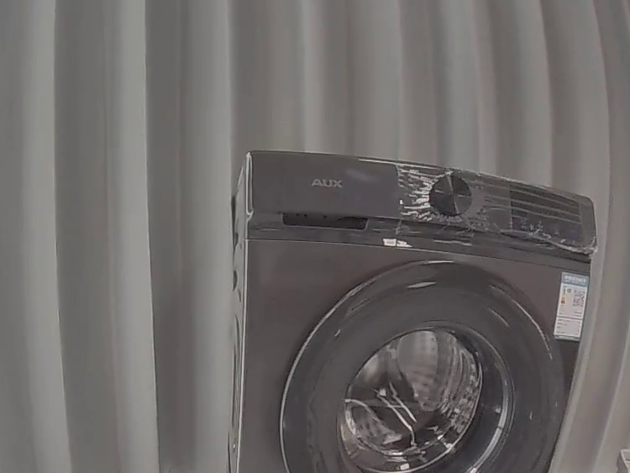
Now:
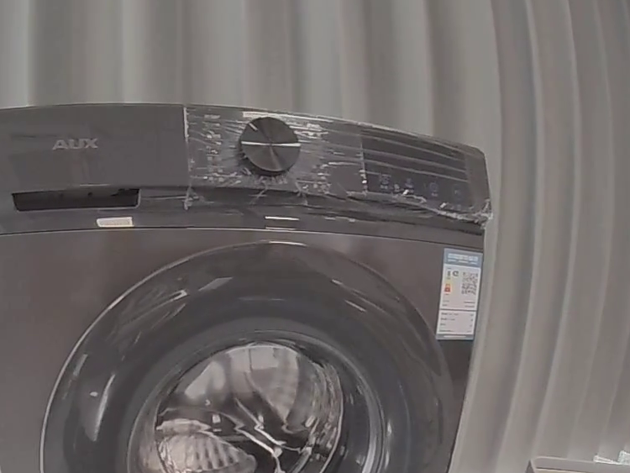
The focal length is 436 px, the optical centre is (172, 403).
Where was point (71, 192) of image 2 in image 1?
[320, 215]
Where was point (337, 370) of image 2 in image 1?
[480, 355]
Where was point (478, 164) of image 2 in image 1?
[588, 210]
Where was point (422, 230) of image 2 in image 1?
[548, 258]
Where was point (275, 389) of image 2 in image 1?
[434, 368]
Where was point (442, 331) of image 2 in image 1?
[557, 333]
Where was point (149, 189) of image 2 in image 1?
[373, 219]
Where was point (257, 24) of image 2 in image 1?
[409, 71]
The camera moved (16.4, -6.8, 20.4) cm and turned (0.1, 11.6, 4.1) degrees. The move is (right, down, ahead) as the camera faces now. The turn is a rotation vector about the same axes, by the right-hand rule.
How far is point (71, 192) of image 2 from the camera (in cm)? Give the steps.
Match in image 1: (320, 215)
Lens distortion: too large to triangulate
Estimated depth ≈ 38.2 cm
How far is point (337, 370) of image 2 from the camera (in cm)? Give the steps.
Match in image 1: (480, 355)
Lens distortion: too large to triangulate
Estimated depth ≈ 47.5 cm
